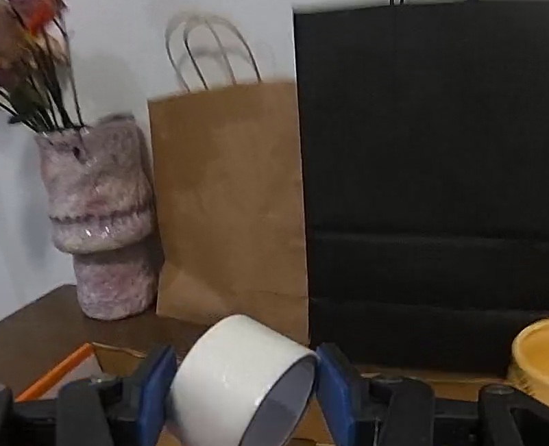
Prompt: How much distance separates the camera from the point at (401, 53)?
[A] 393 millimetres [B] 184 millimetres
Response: A

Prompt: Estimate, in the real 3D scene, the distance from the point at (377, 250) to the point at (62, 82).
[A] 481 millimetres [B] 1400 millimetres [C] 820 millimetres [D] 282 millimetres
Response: A

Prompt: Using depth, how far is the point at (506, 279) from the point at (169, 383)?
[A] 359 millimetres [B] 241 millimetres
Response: A

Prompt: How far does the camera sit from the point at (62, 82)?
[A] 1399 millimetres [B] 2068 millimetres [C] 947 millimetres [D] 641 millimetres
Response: D

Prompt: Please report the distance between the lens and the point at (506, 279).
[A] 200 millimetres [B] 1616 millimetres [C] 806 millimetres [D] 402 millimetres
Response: D

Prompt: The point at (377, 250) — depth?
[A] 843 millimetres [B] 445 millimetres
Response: B

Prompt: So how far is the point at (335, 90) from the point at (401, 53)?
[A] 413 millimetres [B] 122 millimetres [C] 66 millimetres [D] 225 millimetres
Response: C

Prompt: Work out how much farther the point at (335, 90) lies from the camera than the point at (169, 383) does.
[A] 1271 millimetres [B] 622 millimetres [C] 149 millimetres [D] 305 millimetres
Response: D

